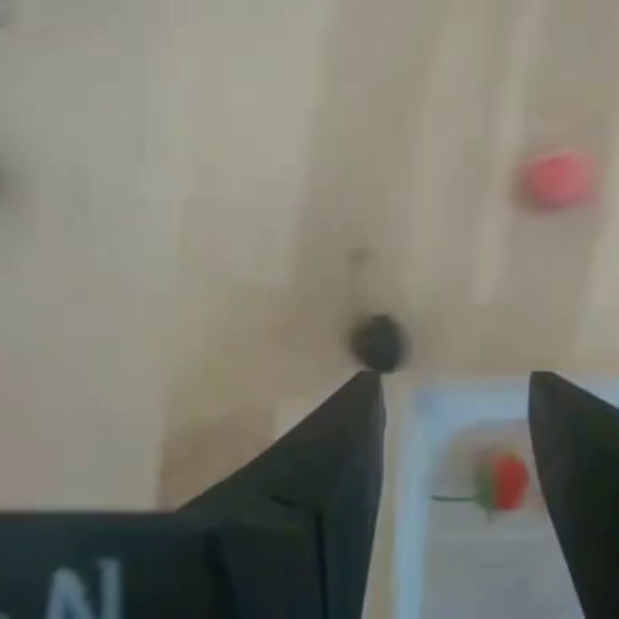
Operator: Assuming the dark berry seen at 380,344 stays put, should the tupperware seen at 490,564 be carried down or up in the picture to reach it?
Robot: up
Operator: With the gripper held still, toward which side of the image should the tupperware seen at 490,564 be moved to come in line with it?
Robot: left
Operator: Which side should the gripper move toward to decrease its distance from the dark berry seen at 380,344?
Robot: left
